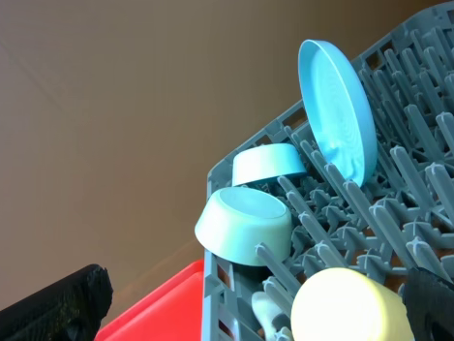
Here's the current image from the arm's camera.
the yellow cup gripper-relative location (inches):
right 2.1, down 3.2 and forward 2.4
